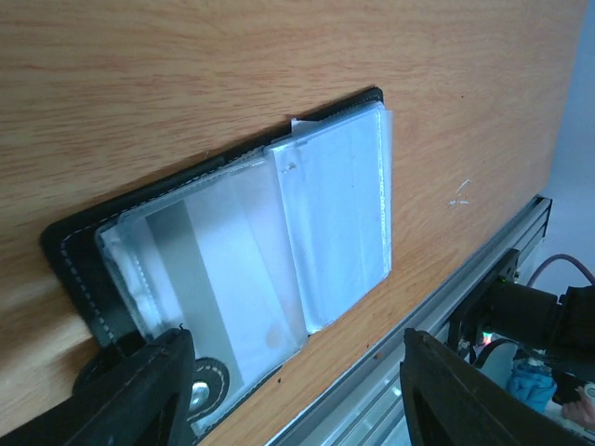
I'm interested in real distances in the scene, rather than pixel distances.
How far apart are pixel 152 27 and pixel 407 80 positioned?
0.479ft

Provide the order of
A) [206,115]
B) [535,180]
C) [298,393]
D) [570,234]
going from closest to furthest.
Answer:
[206,115] → [298,393] → [535,180] → [570,234]

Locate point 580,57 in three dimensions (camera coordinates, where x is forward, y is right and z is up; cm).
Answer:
(51.6, 40.9, 23.3)

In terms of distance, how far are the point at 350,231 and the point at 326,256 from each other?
0.018 metres

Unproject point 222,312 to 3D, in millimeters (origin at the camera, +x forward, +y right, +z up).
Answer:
(132, -26, -34)

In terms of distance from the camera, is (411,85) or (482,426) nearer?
(482,426)

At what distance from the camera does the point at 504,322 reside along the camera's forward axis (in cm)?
38.8

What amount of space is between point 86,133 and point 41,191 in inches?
0.73

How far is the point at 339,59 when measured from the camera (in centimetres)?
15.7

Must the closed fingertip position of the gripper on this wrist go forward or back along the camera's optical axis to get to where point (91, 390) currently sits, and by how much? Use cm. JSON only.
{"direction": "back", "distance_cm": 3.2}

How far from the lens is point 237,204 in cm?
12.5

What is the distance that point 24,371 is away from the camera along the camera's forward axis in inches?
3.81

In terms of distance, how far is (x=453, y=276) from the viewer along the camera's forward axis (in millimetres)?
341

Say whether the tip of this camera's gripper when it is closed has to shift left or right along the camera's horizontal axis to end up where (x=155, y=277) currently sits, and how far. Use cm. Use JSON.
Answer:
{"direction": "left", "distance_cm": 4.3}

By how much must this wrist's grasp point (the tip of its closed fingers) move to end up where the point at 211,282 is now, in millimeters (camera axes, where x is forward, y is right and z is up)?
(30, -29, 12)

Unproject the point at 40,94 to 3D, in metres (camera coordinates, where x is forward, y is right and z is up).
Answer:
(0.085, -0.060, 0.030)

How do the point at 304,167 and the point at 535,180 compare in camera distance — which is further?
the point at 535,180

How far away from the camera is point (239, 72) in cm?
12.3

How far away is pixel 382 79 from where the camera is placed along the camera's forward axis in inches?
7.23

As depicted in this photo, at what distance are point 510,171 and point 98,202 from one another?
422 millimetres

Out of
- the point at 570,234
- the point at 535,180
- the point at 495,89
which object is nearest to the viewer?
the point at 495,89

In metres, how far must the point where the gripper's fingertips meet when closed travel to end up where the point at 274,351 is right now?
0.068

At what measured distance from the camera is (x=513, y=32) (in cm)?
30.5

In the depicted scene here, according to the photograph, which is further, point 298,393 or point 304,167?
point 298,393

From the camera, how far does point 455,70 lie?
0.241 meters

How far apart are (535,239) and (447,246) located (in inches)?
15.37

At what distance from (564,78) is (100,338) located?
61.4cm
